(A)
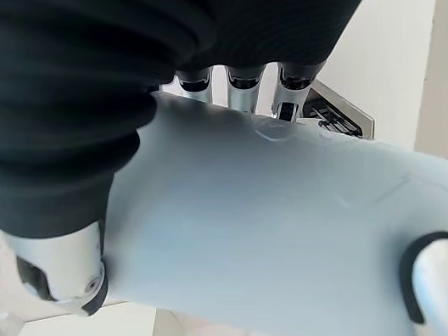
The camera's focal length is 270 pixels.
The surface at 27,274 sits 70 mm from the camera.
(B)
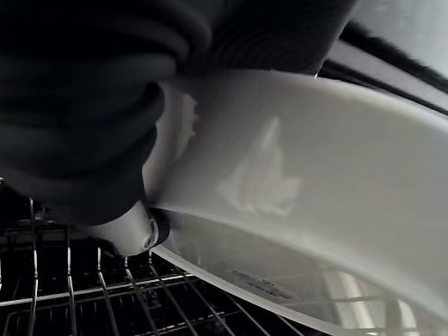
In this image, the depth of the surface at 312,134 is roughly 81 mm.
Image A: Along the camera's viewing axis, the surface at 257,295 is 95 mm out.
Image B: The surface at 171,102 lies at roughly 93 mm from the camera.
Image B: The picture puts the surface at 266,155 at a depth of 84 mm.
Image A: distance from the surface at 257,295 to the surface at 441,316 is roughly 56 mm
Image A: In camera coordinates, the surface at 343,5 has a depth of 70 mm.
